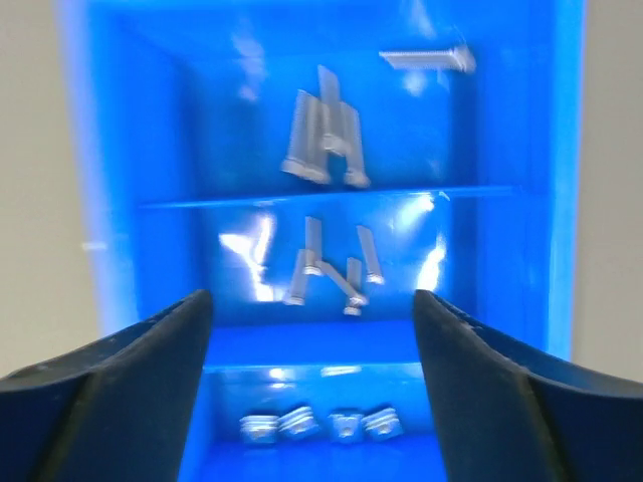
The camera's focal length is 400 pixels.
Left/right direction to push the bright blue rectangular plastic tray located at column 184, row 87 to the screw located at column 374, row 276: right.
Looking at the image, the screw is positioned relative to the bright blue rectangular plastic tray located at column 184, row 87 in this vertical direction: down.
